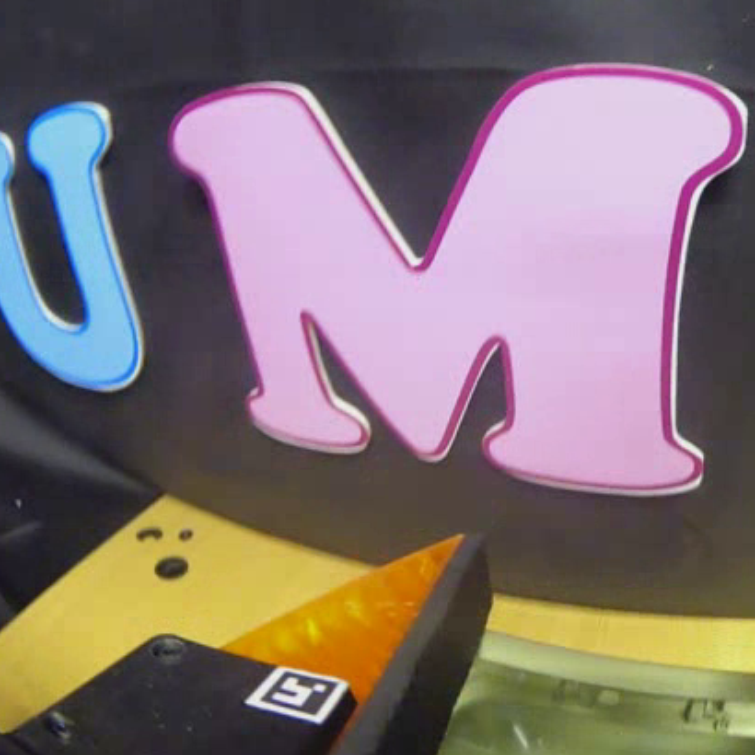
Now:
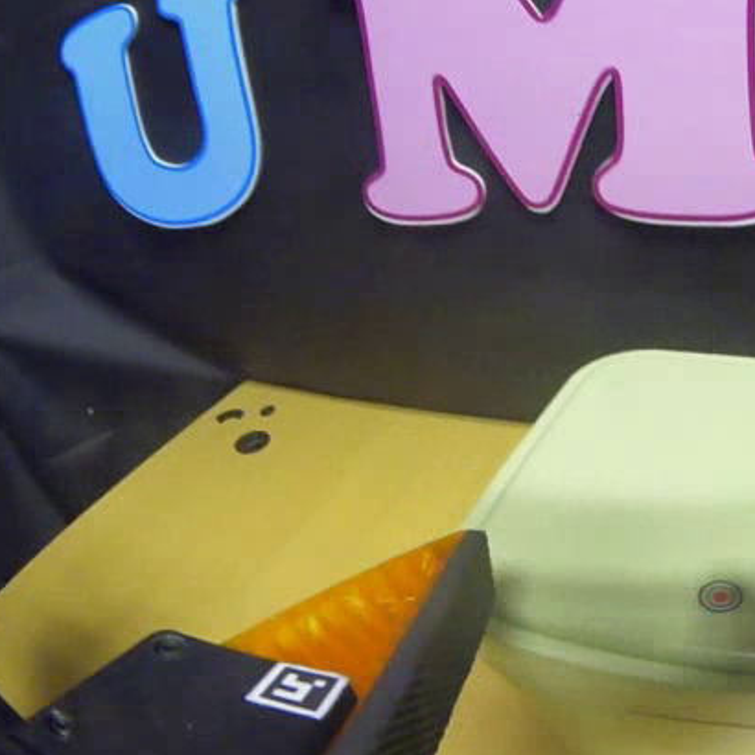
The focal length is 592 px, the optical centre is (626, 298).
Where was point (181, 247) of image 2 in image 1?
[87, 393]
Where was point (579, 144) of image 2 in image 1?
[465, 406]
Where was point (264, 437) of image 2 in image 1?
[182, 564]
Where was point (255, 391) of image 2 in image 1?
[173, 510]
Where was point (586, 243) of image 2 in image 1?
[484, 482]
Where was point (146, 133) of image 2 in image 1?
[35, 283]
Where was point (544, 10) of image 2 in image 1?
[418, 254]
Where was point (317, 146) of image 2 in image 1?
[207, 331]
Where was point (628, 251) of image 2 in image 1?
[524, 496]
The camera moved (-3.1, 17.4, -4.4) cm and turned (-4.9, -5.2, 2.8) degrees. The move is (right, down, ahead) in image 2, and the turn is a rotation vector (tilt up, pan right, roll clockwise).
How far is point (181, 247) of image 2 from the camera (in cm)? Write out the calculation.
Match in image 1: (87, 393)
Lens distortion: too large to triangulate
Depth ≈ 53.9 cm
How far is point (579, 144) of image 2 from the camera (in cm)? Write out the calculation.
Match in image 1: (465, 406)
Lens distortion: too large to triangulate
Depth ≈ 41.3 cm
